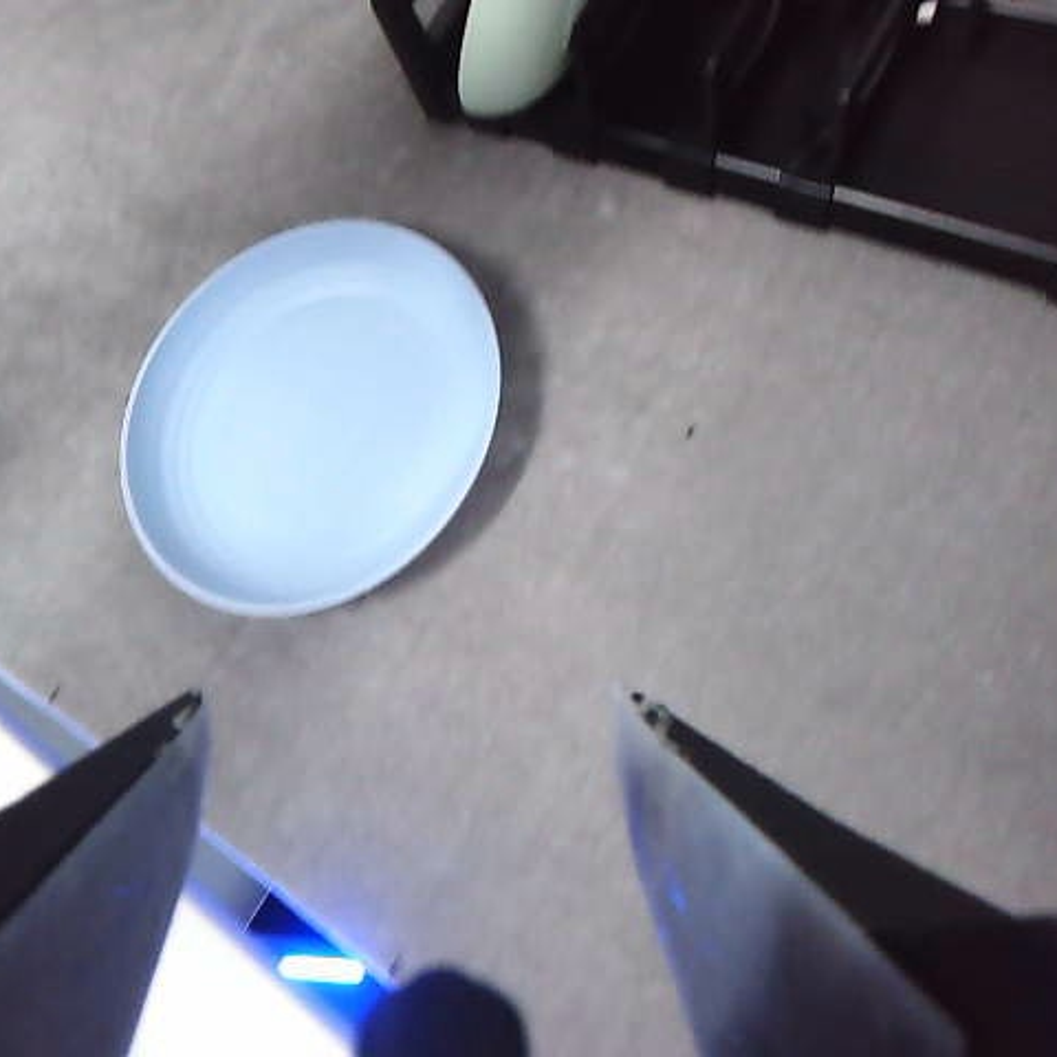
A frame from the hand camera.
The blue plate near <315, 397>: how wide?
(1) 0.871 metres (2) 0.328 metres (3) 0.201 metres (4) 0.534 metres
3
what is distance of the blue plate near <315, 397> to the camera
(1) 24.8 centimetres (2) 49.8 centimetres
2
